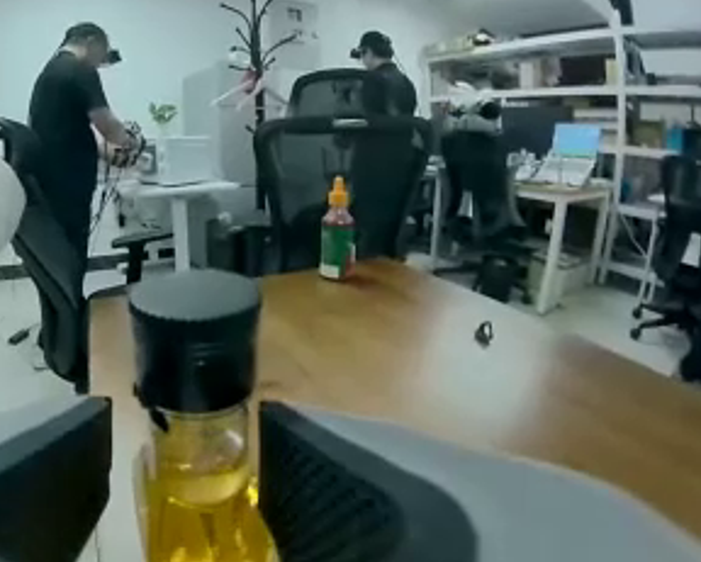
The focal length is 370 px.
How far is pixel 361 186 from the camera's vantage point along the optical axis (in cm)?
108.7

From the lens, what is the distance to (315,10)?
8.764ft

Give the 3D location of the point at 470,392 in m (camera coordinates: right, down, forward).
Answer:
(0.129, 0.116, 0.416)

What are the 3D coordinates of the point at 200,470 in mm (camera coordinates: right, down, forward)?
(-36, 54, 92)

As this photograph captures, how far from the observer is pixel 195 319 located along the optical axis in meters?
0.074

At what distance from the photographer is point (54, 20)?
5.121 ft

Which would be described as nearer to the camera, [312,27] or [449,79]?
[312,27]

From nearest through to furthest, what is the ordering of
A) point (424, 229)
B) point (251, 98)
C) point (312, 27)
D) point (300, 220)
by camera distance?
point (300, 220) < point (251, 98) < point (312, 27) < point (424, 229)

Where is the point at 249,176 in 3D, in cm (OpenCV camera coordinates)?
(-59.1, -64.2, 216.4)

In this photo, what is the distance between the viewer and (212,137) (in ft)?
6.707

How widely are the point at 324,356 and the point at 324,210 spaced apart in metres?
0.734

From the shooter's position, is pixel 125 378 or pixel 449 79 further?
pixel 449 79

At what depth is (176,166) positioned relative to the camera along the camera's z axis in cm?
160.9

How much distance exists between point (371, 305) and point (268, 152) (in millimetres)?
616

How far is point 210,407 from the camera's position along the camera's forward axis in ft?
0.278

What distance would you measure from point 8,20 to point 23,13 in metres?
0.122

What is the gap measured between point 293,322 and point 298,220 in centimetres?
66.7

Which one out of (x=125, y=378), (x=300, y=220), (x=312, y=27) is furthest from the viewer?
(x=312, y=27)

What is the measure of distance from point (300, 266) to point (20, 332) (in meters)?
1.613

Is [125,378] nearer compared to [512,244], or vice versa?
[125,378]

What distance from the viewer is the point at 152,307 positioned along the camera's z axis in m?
0.073

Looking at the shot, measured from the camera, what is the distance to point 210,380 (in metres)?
0.081

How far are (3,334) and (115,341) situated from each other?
1883 mm
